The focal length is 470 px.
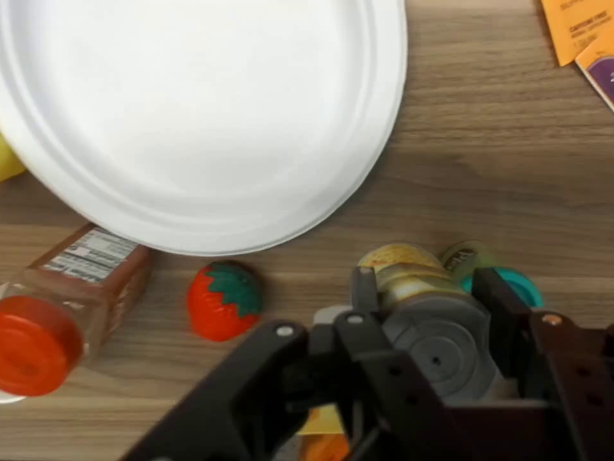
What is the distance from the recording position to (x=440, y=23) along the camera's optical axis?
0.777ft

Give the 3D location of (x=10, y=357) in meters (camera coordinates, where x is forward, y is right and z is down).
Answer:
(0.206, -0.123, 0.053)

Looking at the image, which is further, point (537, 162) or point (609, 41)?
point (537, 162)

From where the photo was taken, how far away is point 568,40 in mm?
230

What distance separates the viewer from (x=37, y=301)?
21.3 centimetres

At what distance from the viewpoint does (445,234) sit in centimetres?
28.1

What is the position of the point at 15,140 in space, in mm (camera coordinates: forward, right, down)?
(261, -154, -48)

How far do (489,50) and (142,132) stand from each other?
0.194 m

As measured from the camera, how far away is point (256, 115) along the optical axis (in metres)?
0.261

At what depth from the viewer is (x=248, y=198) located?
0.273m

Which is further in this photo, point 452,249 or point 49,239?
point 49,239

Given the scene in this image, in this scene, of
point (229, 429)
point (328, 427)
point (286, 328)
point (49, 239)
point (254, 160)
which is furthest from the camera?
point (49, 239)

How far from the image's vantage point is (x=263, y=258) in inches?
11.76

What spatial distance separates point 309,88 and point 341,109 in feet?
0.066

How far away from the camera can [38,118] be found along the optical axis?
261 millimetres

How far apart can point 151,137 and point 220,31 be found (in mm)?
71

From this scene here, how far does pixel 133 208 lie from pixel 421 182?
16.5cm

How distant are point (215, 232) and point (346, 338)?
0.169 meters

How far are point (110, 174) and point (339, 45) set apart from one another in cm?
14.6

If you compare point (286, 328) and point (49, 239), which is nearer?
point (286, 328)

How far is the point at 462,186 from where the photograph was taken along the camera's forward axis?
0.881 feet

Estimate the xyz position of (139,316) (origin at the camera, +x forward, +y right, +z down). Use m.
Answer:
(0.323, -0.111, 0.058)

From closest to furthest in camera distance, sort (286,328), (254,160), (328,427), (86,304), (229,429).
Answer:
(229,429) < (286,328) < (86,304) < (328,427) < (254,160)
